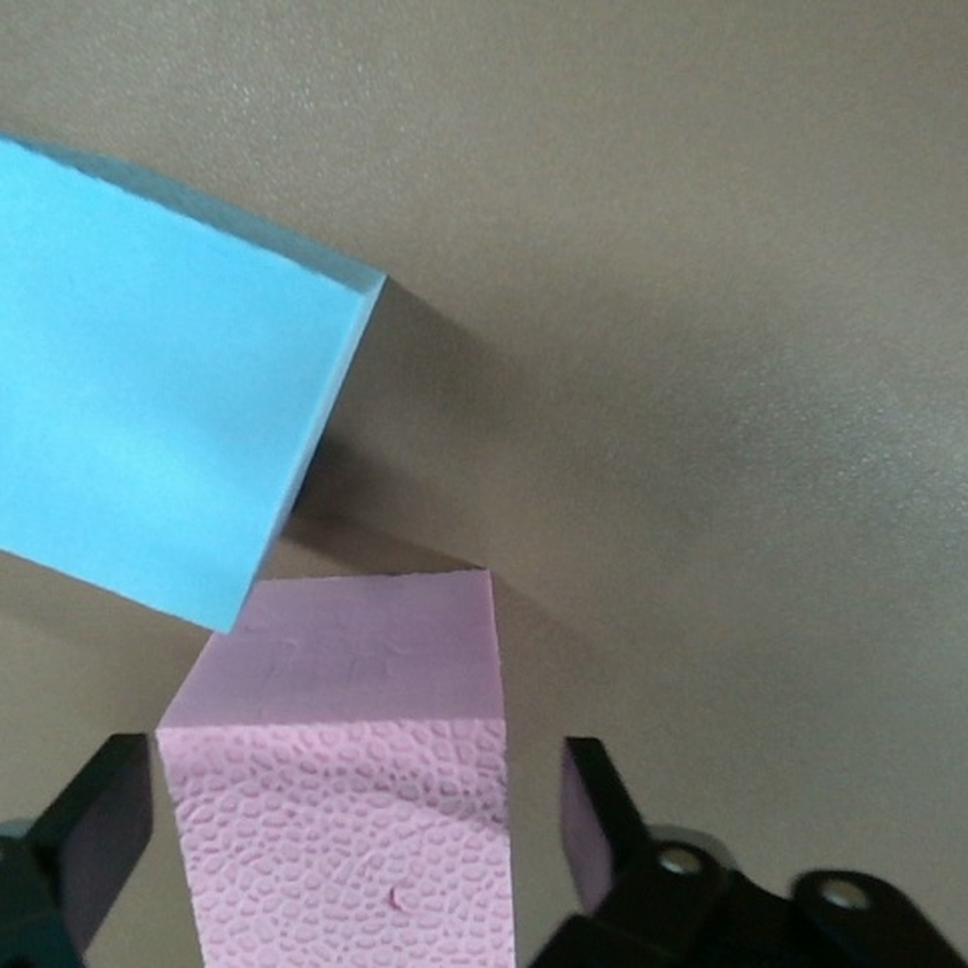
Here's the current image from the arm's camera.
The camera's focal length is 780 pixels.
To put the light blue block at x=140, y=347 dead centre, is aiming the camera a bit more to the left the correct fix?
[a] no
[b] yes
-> b
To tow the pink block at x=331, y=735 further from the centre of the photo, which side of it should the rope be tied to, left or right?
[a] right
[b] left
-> b
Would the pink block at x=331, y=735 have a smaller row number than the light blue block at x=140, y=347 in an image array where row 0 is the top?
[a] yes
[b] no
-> b
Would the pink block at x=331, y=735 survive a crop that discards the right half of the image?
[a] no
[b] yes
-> b
